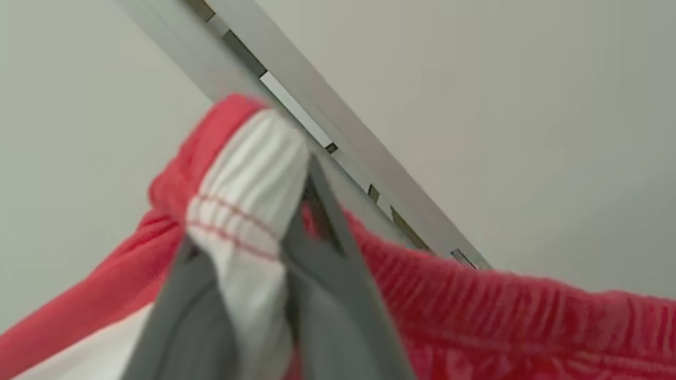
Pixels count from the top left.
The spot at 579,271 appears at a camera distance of 50 centimetres.
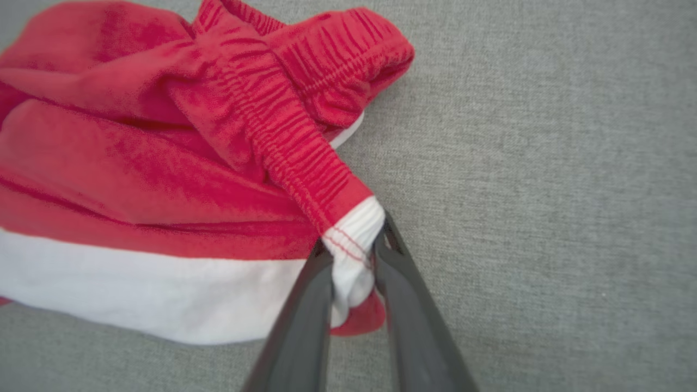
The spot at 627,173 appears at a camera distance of 10 centimetres.
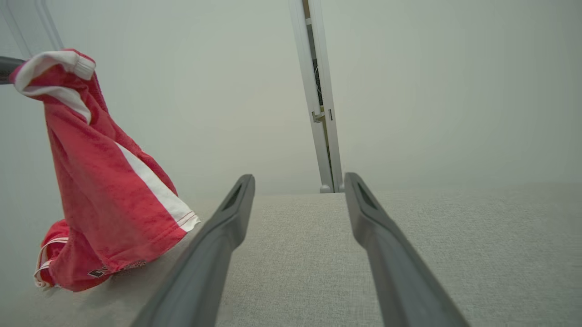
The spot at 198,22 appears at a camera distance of 70 centimetres.
